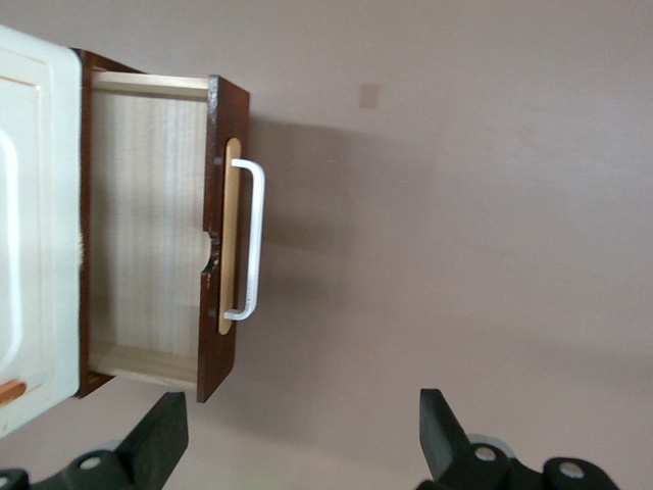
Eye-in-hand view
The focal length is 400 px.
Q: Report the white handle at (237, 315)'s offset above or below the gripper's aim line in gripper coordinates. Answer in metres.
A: down by 0.060
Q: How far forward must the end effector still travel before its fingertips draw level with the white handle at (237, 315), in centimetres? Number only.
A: 25.2
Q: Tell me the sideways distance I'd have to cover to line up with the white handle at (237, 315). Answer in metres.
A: left by 0.085
